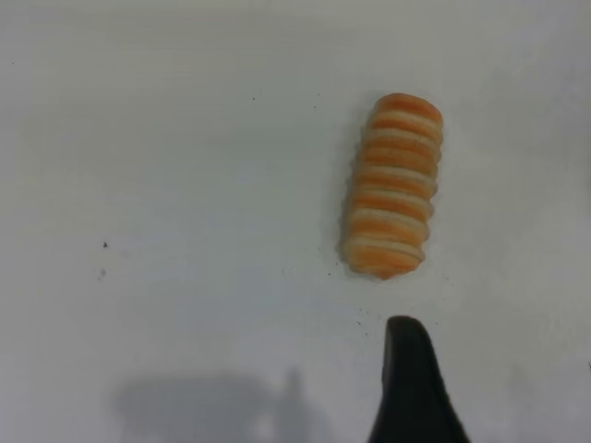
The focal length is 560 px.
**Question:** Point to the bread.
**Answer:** x=392, y=185

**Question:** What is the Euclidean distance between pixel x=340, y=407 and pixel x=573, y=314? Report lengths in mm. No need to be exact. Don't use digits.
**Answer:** two hundred millimetres

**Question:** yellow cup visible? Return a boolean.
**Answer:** false

